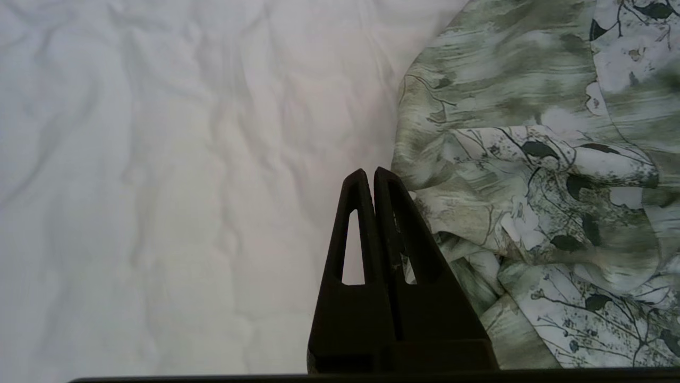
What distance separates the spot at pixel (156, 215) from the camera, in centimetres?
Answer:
Around 26.7 centimetres.
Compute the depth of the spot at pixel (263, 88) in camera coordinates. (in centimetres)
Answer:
Around 30.9 centimetres.
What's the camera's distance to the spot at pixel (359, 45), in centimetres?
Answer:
Around 33.7 centimetres.
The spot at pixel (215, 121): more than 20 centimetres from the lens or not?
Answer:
Yes.
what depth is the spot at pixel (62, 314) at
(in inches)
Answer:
Around 9.5 inches.
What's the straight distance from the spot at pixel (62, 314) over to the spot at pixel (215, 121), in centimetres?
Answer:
Around 18.0 centimetres.
